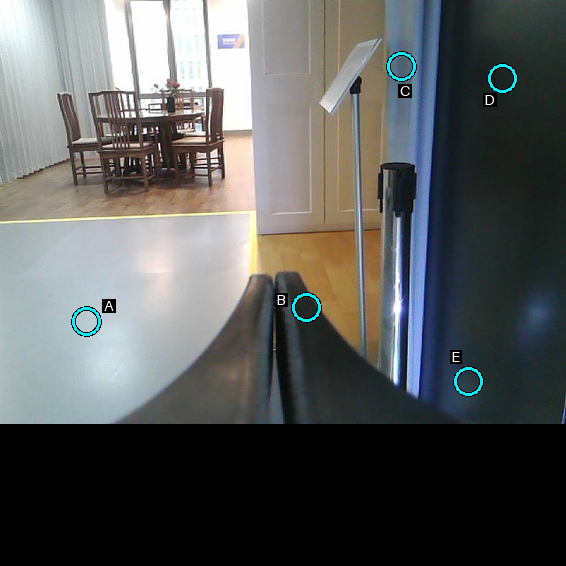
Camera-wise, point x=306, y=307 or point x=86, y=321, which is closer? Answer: Point x=306, y=307
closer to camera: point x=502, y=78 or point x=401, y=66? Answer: Point x=502, y=78
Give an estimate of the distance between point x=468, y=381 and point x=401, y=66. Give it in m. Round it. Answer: 0.7 m
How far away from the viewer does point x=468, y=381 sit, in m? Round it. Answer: 1.0 m
